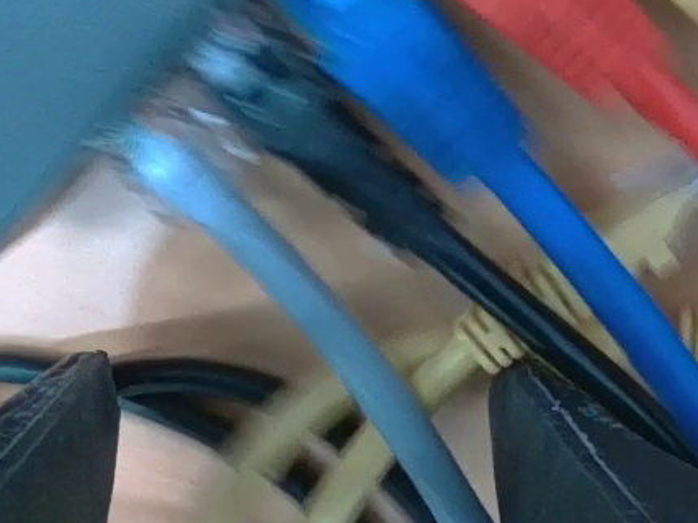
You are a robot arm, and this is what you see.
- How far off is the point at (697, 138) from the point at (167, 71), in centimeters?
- Best guess: 6.1 cm.
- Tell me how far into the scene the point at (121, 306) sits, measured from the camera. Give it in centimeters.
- Roughly 15.8 cm.
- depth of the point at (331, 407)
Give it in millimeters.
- 151 mm, roughly.
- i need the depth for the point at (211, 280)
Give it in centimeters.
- Its depth is about 15.5 cm.
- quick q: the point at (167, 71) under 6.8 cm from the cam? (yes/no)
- No
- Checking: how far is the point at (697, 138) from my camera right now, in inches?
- The point at (697, 138) sits about 4.8 in away.
